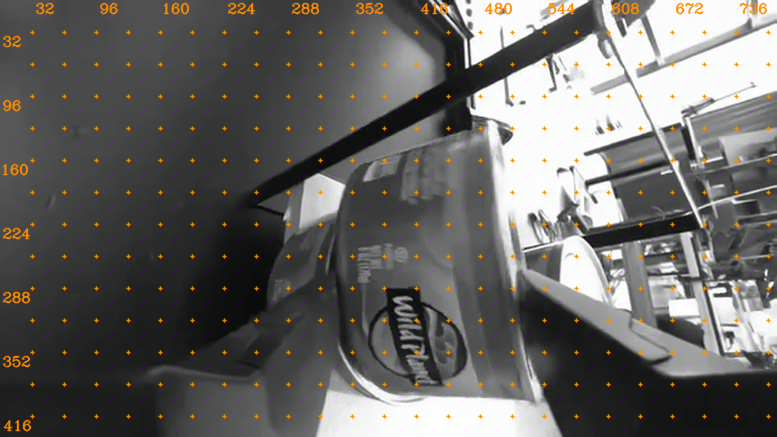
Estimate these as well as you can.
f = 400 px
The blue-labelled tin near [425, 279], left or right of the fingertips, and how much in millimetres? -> left: 4 mm
